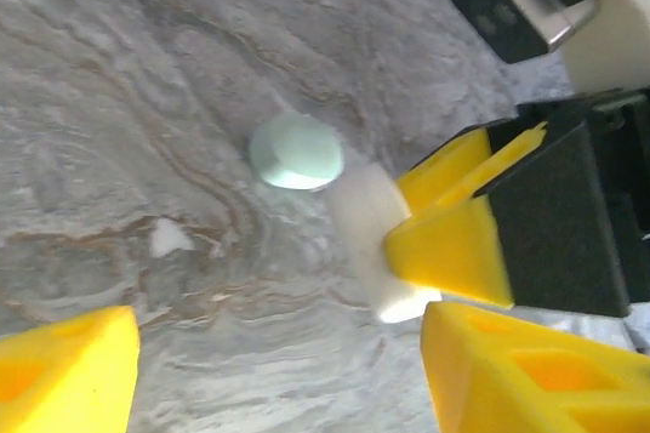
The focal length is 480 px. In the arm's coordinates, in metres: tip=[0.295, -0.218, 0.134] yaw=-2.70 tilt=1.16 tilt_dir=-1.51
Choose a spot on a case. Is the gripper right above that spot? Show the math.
Case: at (372, 239)
Going straight down, the gripper lands at: (61, 385)
Gap right in the image ≈ 0.062 m
Gap up in the image ≈ 0.043 m
Image right, in the arm's axes = (cos(yaw), sin(yaw)) = (cos(-2.70), sin(-2.70)) = (-0.904, -0.427)
Image up, in the arm's axes = (-sin(yaw), cos(yaw)) = (0.427, -0.904)
Move = gap right * image right + gap up * image up = 0.062 * (-0.904, -0.427) + 0.043 * (0.427, -0.904) = (-0.038, -0.065) m
New position = tip + move = (0.295, -0.218) + (-0.038, -0.065) = (0.257, -0.283) m
Distance to move = sqrt((-0.038)^2 + (-0.065)^2) = 0.075 m
Lined up (within 0.02 m)? 0.075 >= 0.02, so no
